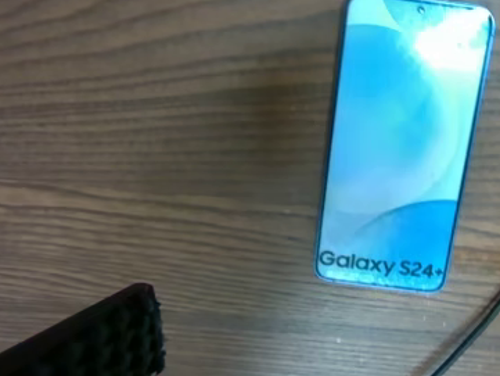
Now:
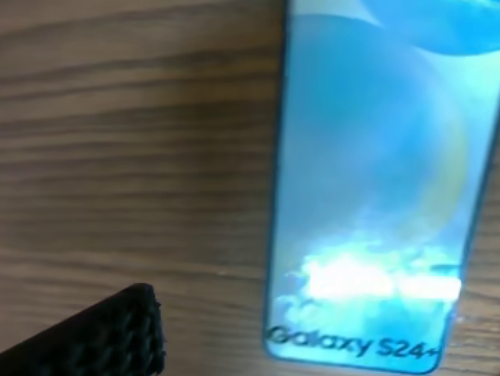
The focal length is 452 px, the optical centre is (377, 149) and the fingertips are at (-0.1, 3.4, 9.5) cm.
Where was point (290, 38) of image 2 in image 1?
[345, 39]
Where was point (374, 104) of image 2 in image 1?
[398, 85]
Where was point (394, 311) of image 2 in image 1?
[410, 239]
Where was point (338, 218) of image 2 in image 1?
[372, 170]
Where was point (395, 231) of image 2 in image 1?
[410, 179]
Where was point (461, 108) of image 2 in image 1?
[455, 88]
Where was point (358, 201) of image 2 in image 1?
[386, 156]
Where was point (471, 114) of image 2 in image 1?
[462, 92]
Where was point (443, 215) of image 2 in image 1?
[444, 165]
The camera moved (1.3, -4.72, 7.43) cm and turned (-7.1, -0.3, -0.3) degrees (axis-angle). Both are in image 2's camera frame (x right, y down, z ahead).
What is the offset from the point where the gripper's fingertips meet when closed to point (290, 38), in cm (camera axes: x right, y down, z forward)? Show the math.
In image 1: (345, 39)
Lens distortion: small
Corrected for the turn = (345, 39) rotated by (7.1, 0.3, 0.3) degrees = (347, -23)
Shift in y = -23 - 38 = -61 px
Pixels from centre = -23 - 149 = -172 px
Depth = (focal length * move down - pixels from centre * move ahead) / shift = (452 * (-4.72) - (-172) * 7.43) / (-61) = (-2133.44 - (-1277.96)) / (-61) = -855.48 / (-61) = 14.0 cm
Right of the camera = (x - centre x) * depth / focal length = (290 - 377) * 14.0 / 452 = -2.7 cm
Down from the camera = (y - centre y) * depth / focal length = (38 - 149) * 14.0 / 452 = -3.4 cm
From the fingertips = (right, down, depth) - fingertips = (-2.7, -3.4, 14.0) - (-0.1, 3.4, 9.5) = (-2.6, -6.8, 4.5) cm
Between the fingers? no
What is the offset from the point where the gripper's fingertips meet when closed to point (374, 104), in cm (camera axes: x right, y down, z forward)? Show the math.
In image 1: (398, 85)
Lens distortion: small
Corrected for the turn = (398, 85) rotated by (7.1, 0.3, 0.3) degrees = (401, 27)
Shift in y = 27 - 104 = -77 px
Pixels from centre = 27 - 149 = -122 px
Depth = (focal length * move down - pixels from centre * move ahead) / shift = (452 * (-4.72) - (-122) * 7.43) / (-77) = (-2133.44 - (-906.46)) / (-77) = -1226.98 / (-77) = 15.9 cm
Right of the camera = (x - centre x) * depth / focal length = (374 - 377) * 15.9 / 452 = -0.1 cm
Down from the camera = (y - centre y) * depth / focal length = (104 - 149) * 15.9 / 452 = -1.6 cm
From the fingertips = (right, down, depth) - fingertips = (-0.1, -1.6, 15.9) - (-0.1, 3.4, 9.5) = (0.0, -5.0, 6.4) cm
Between the fingers? no
